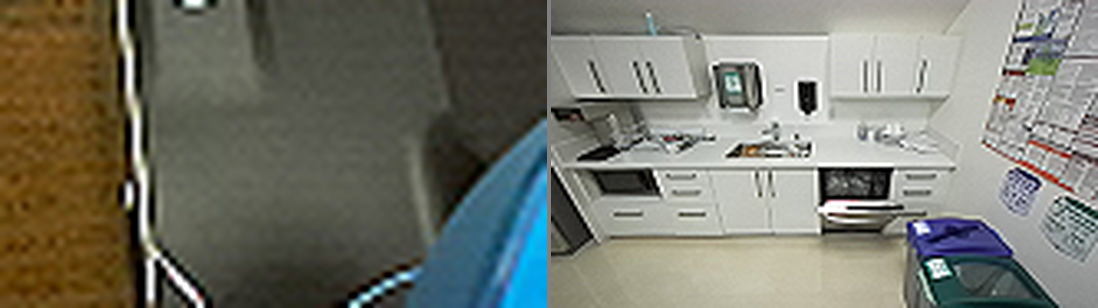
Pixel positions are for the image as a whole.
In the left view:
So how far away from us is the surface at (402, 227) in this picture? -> About 0.431 metres.
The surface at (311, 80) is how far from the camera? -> Depth: 0.450 metres.
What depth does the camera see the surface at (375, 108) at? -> About 0.450 metres from the camera.
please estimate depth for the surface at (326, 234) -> Approximately 0.423 metres.
